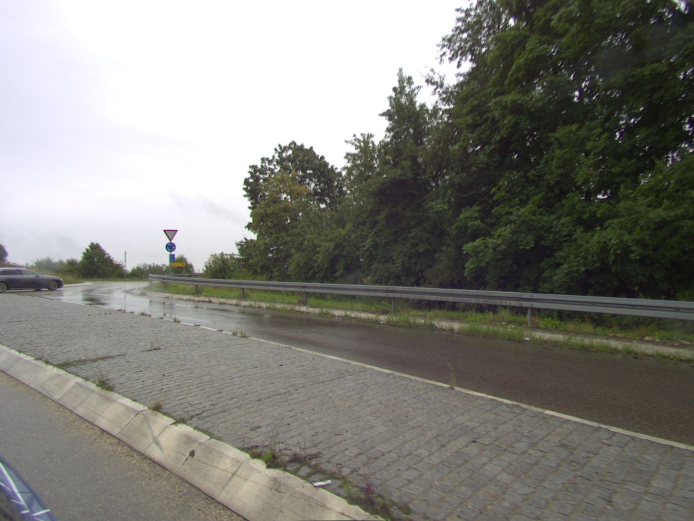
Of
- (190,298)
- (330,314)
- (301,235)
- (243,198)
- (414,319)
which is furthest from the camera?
(243,198)

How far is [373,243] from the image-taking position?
62.2 feet

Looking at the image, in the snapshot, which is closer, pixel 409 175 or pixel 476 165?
pixel 476 165

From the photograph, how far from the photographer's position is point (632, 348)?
7283 mm

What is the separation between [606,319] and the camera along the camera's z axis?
10442mm

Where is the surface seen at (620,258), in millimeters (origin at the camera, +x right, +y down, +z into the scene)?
(6173, -40, 9720)

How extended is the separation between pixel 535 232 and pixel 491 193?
404cm

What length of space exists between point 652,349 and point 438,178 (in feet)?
39.8

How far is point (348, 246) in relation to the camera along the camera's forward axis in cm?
2069

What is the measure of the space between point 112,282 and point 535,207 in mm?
53970

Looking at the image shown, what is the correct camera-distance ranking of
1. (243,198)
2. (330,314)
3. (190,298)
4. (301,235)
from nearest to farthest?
1. (330,314)
2. (190,298)
3. (301,235)
4. (243,198)

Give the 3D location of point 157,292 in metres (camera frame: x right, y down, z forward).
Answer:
(-10.25, 1.68, 23.50)

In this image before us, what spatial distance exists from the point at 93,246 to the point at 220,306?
5268 centimetres

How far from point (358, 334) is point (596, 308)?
1310cm

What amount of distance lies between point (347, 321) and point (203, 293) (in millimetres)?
11610

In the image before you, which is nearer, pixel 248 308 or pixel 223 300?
pixel 248 308

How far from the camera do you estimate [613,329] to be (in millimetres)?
10182

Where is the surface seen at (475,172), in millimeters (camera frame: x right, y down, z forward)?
(4836, -3206, 16204)

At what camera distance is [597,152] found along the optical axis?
1137 cm

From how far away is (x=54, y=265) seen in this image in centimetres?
6154

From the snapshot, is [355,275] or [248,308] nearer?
[248,308]

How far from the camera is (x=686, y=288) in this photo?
34.1 feet

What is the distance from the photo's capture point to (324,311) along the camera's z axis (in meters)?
13.2
